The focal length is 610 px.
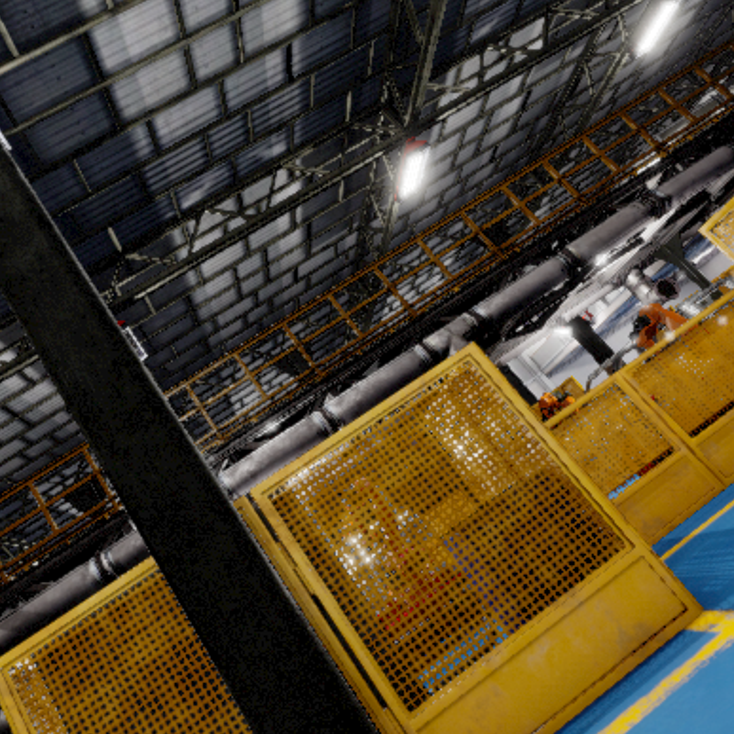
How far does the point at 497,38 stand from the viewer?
14764 millimetres

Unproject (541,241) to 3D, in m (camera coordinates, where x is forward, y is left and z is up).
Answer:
(11.68, -3.04, 2.25)

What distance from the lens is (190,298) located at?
1531cm

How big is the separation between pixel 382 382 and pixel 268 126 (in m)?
5.95

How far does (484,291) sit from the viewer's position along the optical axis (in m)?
12.4

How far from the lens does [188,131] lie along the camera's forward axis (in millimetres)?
10722

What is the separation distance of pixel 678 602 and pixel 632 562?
0.35 metres

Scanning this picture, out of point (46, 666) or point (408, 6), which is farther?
point (408, 6)

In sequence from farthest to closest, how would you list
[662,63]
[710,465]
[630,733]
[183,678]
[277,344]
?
[662,63] → [277,344] → [710,465] → [183,678] → [630,733]

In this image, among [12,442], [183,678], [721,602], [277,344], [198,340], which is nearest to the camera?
[183,678]

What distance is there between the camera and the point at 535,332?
15.6 metres

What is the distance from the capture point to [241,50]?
1001 centimetres

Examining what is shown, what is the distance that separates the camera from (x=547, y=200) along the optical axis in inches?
1112

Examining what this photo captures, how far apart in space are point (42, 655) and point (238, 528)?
6.60 ft

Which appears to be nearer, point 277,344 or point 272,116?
point 272,116

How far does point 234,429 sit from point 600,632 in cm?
1083

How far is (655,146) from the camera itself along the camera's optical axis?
41.7 ft

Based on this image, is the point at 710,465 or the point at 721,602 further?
the point at 710,465

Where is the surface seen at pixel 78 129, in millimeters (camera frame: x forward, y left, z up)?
(9093, 4572, 3736)

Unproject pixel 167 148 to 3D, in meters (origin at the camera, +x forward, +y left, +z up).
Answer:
(10.66, 3.65, 3.94)

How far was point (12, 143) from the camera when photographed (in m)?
8.48

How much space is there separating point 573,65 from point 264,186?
10825 millimetres

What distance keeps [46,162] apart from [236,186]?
4.30 metres
